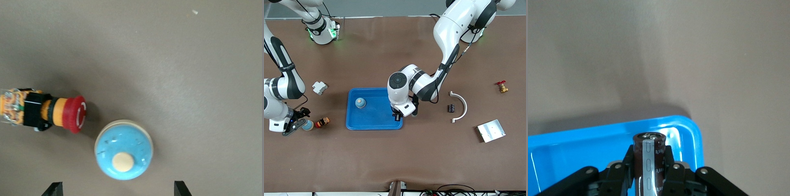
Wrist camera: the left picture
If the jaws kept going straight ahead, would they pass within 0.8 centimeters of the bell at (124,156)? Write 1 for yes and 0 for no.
0

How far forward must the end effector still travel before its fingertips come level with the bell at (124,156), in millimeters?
The bell at (124,156) is 20 millimeters ahead.

